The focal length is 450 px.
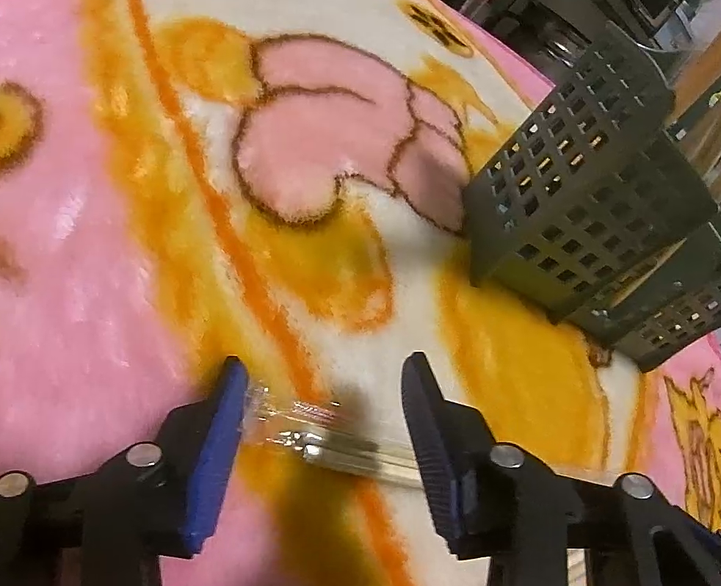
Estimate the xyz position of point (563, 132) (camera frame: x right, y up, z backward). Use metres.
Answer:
(0.090, 0.068, -0.175)

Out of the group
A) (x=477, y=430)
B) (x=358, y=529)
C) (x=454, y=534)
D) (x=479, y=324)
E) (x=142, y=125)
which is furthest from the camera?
(x=479, y=324)

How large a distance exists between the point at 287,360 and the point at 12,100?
13.2 cm

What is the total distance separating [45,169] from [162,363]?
0.072 metres

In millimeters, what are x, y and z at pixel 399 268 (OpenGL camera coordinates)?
(15, 9, -174)

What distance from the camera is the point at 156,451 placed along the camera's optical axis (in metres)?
0.077

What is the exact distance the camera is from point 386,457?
5.12 inches

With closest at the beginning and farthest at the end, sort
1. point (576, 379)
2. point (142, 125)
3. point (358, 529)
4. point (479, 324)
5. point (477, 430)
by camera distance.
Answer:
point (477, 430)
point (358, 529)
point (142, 125)
point (479, 324)
point (576, 379)

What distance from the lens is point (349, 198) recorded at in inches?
7.02

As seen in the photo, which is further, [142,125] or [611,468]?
[611,468]

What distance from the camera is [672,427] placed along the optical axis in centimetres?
25.8

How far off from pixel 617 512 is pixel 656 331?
0.211 metres

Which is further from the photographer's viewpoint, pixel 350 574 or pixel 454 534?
pixel 350 574

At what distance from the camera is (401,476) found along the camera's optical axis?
0.424 ft

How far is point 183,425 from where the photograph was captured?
8.8 cm

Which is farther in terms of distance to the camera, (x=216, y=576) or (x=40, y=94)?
(x=40, y=94)

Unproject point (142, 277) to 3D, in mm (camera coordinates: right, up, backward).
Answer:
(-60, 4, -115)

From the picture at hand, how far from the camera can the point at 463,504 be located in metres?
0.074

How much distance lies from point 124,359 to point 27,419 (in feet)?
0.099

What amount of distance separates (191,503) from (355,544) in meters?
0.061

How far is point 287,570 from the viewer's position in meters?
0.098

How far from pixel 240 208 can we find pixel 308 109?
0.078m

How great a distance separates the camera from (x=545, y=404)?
18.4 cm
